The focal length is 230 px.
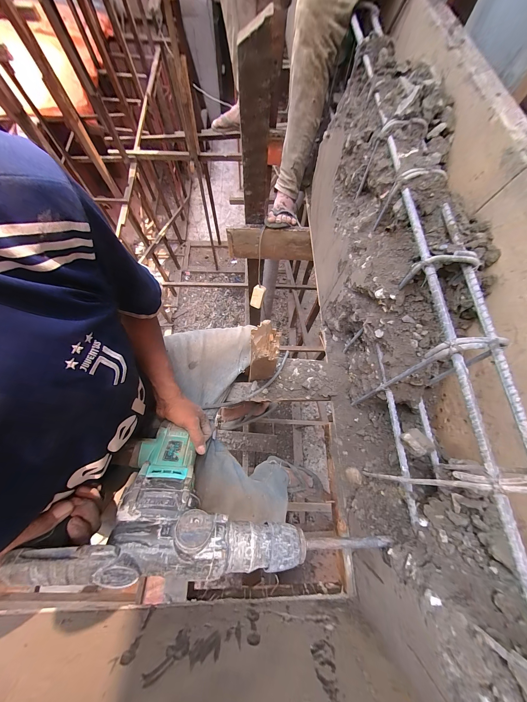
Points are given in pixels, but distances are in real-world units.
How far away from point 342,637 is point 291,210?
1106mm

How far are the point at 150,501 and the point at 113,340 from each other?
0.739 feet

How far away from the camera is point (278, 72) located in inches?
34.72

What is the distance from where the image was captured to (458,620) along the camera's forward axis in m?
0.26

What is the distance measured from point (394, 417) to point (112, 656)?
0.59m

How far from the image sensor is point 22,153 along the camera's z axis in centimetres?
15.2

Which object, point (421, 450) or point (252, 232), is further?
point (252, 232)

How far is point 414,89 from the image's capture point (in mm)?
394

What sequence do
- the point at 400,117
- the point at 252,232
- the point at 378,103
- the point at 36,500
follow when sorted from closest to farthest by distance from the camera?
the point at 36,500
the point at 400,117
the point at 378,103
the point at 252,232

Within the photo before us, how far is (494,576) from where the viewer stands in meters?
0.30

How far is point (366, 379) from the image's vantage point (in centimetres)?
50.1

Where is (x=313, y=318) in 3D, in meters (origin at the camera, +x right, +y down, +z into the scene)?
(0.552, -0.357, 2.499)

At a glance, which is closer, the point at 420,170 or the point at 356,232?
the point at 420,170

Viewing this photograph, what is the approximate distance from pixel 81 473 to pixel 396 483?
1.758 feet

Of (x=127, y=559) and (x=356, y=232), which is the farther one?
(x=356, y=232)

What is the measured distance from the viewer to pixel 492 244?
0.36 metres

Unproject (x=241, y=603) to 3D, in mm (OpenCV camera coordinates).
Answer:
(-45, 507, 457)

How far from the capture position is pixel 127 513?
297 mm

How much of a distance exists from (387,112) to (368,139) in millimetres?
44

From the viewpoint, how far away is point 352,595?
1.562ft

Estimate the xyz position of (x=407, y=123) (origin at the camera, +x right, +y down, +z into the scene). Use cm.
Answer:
(24.8, -39.3, 39.4)

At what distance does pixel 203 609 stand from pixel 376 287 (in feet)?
2.27

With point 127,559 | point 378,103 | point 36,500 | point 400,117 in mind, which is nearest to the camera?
point 36,500
